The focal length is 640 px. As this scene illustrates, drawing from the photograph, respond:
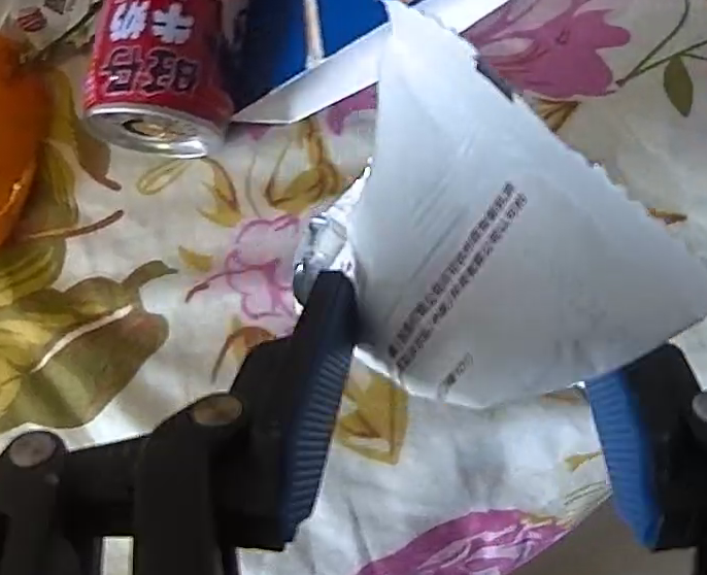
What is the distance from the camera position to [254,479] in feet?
0.258

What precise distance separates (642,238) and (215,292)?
0.514 feet

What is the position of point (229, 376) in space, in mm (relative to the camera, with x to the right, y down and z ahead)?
(-40, 29, 200)

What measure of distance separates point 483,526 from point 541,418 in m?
0.042

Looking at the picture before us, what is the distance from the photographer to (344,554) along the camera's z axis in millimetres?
186

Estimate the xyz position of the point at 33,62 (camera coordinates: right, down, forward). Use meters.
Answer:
(-0.127, -0.077, 0.212)

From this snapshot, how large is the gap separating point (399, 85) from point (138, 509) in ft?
0.224

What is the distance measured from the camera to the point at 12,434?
0.197m

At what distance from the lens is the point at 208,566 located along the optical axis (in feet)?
0.203

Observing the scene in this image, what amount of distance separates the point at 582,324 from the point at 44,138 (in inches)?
8.41

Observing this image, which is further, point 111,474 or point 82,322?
point 82,322

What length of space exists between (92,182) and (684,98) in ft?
0.730

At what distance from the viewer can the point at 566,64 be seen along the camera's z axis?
21.2 cm

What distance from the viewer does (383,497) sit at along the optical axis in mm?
189

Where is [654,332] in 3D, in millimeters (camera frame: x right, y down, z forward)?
(38, 7, 75)

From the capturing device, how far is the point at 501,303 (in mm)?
85

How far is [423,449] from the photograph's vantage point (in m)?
0.191

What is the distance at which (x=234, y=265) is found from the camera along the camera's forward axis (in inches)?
8.16

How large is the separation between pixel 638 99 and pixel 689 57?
33 mm

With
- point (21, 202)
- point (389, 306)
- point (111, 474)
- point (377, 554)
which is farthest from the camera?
point (21, 202)

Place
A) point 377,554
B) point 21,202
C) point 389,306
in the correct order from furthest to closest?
point 21,202
point 377,554
point 389,306

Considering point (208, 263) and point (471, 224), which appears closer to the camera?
point (471, 224)

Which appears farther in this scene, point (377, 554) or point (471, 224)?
point (377, 554)
